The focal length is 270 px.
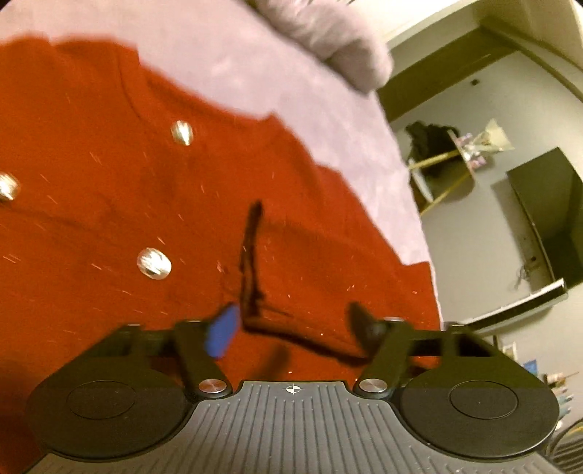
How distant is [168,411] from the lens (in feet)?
0.158

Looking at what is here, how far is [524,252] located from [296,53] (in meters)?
1.721

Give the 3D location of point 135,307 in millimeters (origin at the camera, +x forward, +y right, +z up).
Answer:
(125, -84, -36)

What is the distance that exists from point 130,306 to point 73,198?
6.9 cm

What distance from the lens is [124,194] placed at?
140 millimetres

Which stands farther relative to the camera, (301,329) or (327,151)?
(327,151)

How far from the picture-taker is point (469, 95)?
6.520ft

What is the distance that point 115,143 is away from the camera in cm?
14.3

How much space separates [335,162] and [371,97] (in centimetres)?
61.5

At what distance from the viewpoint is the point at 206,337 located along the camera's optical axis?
89 mm

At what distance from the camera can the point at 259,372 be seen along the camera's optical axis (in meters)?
0.160

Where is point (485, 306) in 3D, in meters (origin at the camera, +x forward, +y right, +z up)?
(1.370, 1.218, -0.415)

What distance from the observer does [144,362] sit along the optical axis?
6.5cm

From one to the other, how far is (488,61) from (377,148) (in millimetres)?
2919

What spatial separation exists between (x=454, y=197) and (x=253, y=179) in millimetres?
2076

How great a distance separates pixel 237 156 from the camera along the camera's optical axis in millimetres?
224

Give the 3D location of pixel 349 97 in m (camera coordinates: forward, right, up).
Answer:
(0.615, 0.145, 0.367)

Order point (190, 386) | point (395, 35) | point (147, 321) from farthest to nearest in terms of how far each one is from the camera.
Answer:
point (395, 35), point (147, 321), point (190, 386)

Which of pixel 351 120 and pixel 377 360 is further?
pixel 351 120

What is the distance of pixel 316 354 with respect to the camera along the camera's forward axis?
0.197 meters

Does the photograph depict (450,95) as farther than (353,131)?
Yes

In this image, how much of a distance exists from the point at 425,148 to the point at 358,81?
147.3 cm

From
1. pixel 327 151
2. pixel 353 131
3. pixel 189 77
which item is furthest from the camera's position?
pixel 353 131
